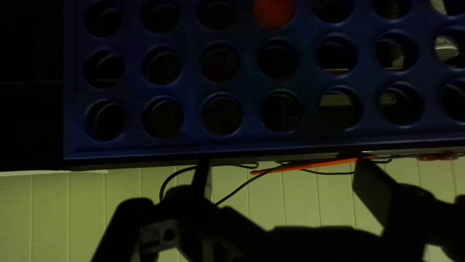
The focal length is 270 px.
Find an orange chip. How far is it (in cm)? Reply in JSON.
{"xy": [273, 12], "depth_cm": 16.5}
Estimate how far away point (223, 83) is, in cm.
16.0
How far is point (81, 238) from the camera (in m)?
0.605
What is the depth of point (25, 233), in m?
0.603
